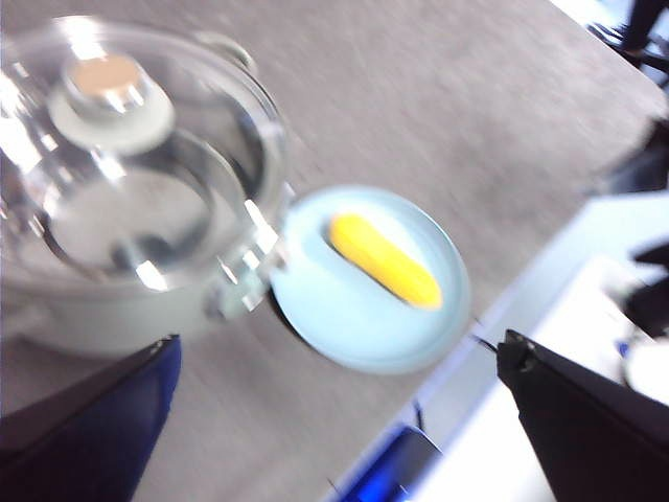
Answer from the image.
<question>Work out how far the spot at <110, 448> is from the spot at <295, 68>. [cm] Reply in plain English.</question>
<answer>Approximately 57.1 cm.</answer>
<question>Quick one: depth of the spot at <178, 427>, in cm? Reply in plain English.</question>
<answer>37.5 cm.</answer>
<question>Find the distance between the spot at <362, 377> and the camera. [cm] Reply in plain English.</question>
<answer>About 42.9 cm.</answer>
